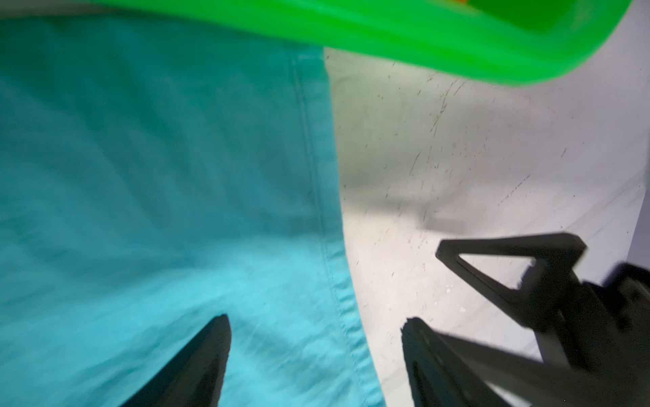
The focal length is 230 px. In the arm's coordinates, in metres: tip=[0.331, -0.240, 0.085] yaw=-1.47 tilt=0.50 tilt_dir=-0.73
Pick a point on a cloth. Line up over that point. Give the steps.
Cloth: at (170, 209)
Where the gripper would land: (287, 268)
Gap right in the picture ≈ -0.064 m
Gap up in the picture ≈ 0.043 m
Picture right, in the arm's axes = (cos(yaw), sin(yaw)) = (cos(-1.47), sin(-1.47)) = (0.101, -0.995)
Picture up, in the arm's axes = (-sin(yaw), cos(yaw)) = (0.995, 0.101)
Move = gap right × picture right + gap up × picture up = -0.064 × (0.101, -0.995) + 0.043 × (0.995, 0.101) = (0.036, 0.068) m
Goal = tip + move = (0.331, -0.240) + (0.036, 0.068) = (0.367, -0.172) m
Length of the move = √(0.036² + 0.068²) = 0.077 m
Lined up before moving (within 0.02 m)? 0.077 ≥ 0.02, so no
